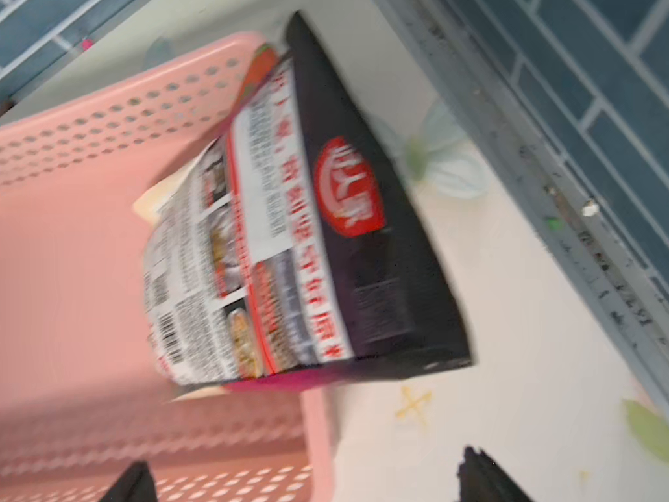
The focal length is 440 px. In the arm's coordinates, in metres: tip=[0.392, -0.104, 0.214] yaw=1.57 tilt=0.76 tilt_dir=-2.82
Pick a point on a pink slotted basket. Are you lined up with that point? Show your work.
Pink slotted basket: at (4, 388)
Where the gripper would land if lowered straight down: (391, 390)
Gap right in the picture ~ -0.321 m
Gap up in the picture ~ -0.009 m
Picture right, in the arm's axes = (cos(yaw), sin(yaw)) = (cos(1.57), sin(1.57)) = (0.001, 1.000)
Picture up, in the arm's axes = (-sin(yaw), cos(yaw)) = (-1.000, 0.001)
Move = gap right * picture right + gap up * picture up = -0.321 * (0.001, 1.000) + (-0.009) * (-1.000, 0.001) = (0.009, -0.321) m
Goal = tip + move = (0.392, -0.104) + (0.009, -0.321) = (0.401, -0.425) m
Length of the move = sqrt(0.009**2 + (-0.321)**2) = 0.321 m
Lined up (within 0.02 m)? 0.321 >= 0.02, so no
